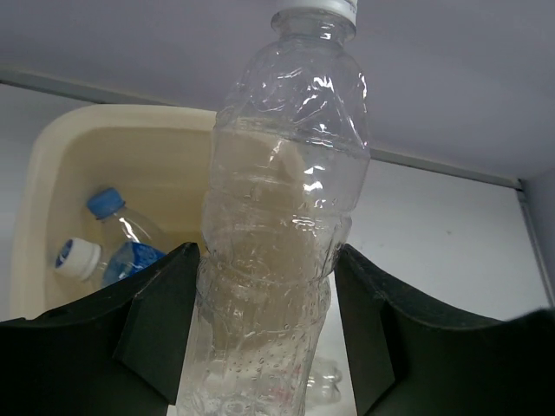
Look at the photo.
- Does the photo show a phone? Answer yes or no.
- No.
- Give the pixel coordinates of the bin.
- column 131, row 139
- Is the spot at pixel column 421, row 42 more distant from the camera than 20 cm? Answer yes or no.
- Yes.
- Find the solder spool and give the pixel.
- I don't see the solder spool anywhere in the frame.
- how far the spot at pixel column 175, row 367 from the spot at pixel column 411, row 180
- 68.1 cm.
